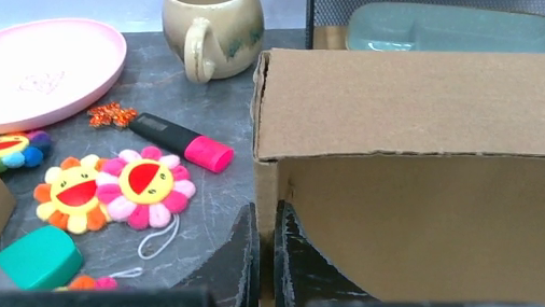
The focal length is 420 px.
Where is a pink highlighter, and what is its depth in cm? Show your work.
Position in the image: (199, 150)
Edges: (176, 153), (187, 128)
Span in pixels = √((187 − 176)² + (153 − 128)²) = 27 px
Physical span ≈ 2.4 cm
Depth = focal length × physical span ÷ span in pixels = 420 × 2.4 ÷ 27 = 37.3 cm
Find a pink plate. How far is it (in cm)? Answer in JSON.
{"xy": [23, 78], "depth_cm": 45.0}
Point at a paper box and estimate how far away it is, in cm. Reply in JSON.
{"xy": [448, 177], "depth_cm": 18.6}
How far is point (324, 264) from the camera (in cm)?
9.4
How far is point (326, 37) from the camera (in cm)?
47.0
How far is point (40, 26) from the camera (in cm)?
49.0
